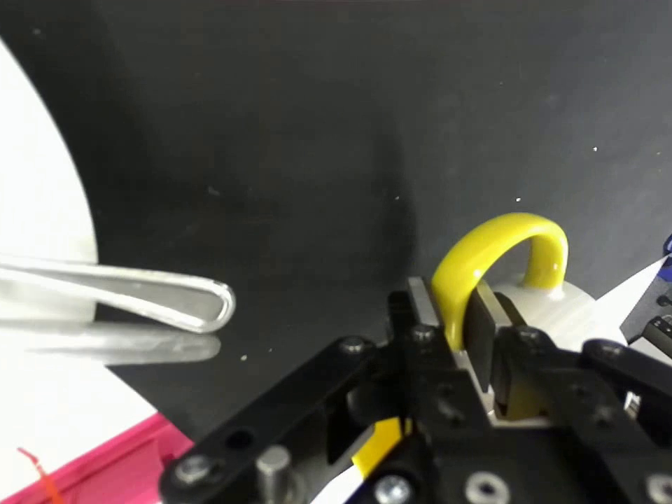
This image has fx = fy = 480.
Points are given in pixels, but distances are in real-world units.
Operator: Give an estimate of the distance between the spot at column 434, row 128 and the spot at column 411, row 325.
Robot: I get 10.3 centimetres.
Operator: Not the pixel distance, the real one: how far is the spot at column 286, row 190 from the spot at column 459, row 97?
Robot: Estimated: 8.3 centimetres.
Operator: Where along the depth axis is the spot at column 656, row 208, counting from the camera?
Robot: Approximately 36.2 centimetres.
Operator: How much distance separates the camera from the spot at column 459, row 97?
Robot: Around 19.9 centimetres.
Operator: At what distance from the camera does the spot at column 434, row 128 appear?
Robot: Somewhere near 20.3 centimetres.
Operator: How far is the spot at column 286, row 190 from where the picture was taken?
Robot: Around 18.5 centimetres.
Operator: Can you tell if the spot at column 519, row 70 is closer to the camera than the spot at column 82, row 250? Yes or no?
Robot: No
